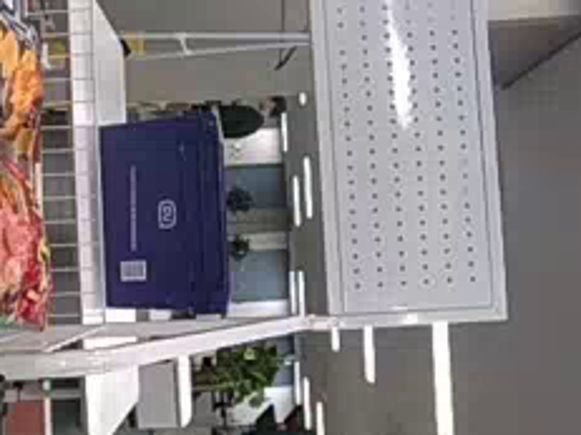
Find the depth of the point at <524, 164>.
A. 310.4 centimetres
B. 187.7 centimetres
A
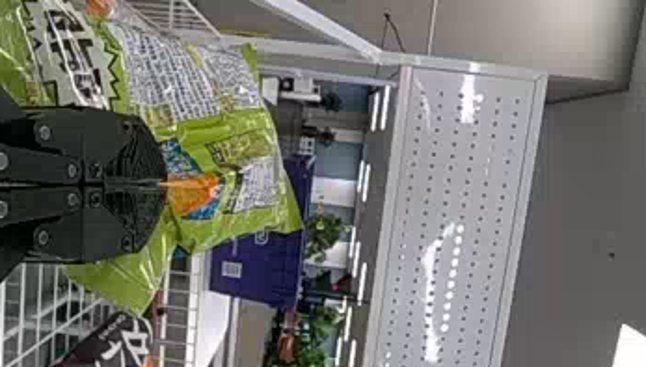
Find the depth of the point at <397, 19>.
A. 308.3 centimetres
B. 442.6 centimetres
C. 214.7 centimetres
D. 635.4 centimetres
C
